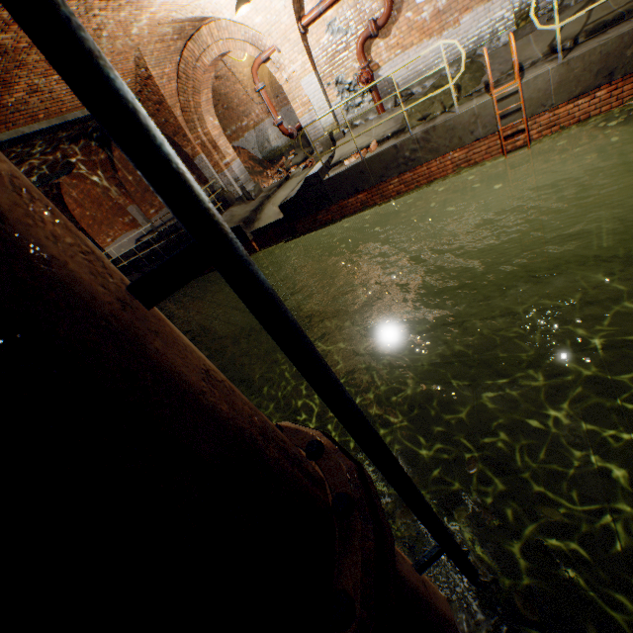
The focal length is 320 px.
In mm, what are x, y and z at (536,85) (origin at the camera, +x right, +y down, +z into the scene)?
(4185, -4392, 6020)

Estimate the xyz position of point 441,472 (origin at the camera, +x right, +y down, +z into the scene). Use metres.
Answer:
(2.67, 3.33, 6.77)

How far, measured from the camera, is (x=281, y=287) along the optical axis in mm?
11891

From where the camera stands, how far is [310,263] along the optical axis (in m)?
10.9

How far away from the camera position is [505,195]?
750 centimetres

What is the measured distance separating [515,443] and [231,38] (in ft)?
40.9

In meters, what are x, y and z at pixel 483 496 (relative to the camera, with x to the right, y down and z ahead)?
(3.20, 3.45, 6.08)

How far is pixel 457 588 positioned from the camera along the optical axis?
516 centimetres

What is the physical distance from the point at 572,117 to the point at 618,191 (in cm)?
199

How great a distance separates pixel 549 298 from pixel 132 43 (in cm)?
1193

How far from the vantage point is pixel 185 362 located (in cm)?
83

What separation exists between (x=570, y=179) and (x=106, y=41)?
10501mm

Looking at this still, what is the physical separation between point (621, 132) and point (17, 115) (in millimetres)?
12373

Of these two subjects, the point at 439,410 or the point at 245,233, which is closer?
the point at 439,410

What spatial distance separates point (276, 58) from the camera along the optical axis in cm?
886

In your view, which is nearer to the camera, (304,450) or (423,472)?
(304,450)

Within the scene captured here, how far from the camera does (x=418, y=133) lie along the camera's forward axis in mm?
7129

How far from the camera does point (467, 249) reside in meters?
8.69

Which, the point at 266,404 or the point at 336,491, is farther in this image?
the point at 266,404

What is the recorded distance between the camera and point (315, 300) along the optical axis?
475 inches

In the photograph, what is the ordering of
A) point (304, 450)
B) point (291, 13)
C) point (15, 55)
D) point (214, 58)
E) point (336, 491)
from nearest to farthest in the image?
point (336, 491) → point (304, 450) → point (15, 55) → point (291, 13) → point (214, 58)

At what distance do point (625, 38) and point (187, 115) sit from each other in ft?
36.7

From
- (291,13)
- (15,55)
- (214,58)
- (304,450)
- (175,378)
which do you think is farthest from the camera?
(214,58)
